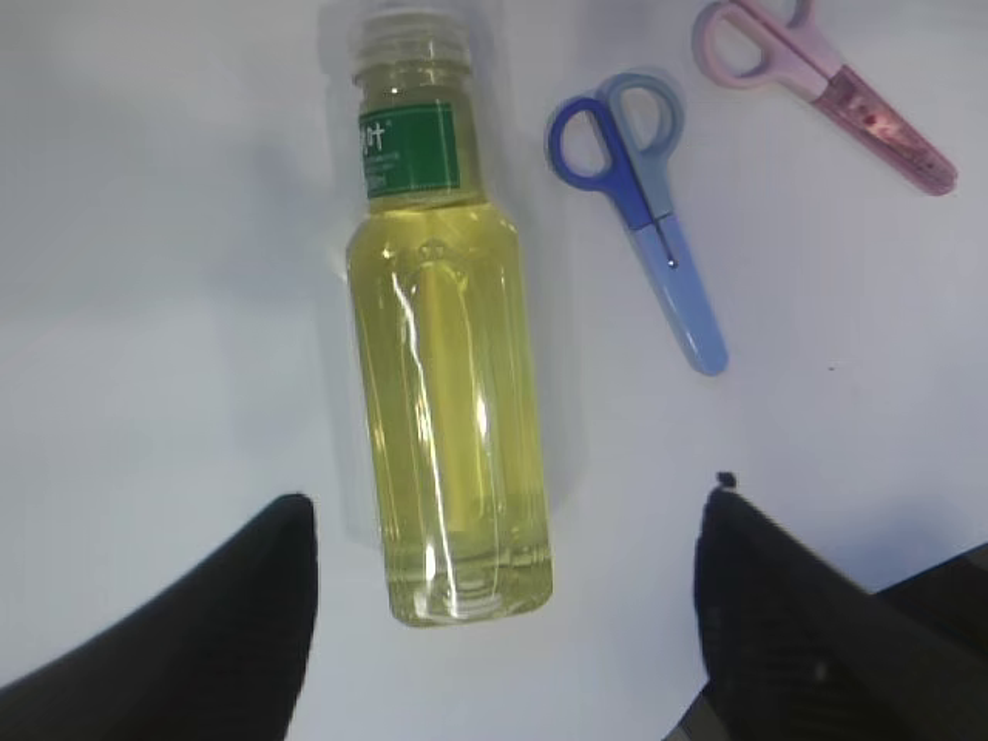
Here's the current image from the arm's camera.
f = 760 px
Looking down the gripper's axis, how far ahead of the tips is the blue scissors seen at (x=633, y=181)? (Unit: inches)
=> 7.9 in
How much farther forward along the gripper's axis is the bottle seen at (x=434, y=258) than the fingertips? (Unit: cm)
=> 14.0 cm
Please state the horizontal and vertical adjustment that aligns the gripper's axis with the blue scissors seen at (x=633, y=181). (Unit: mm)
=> 50 mm to the right / 29 mm up
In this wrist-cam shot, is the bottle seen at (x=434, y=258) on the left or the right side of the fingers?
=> left
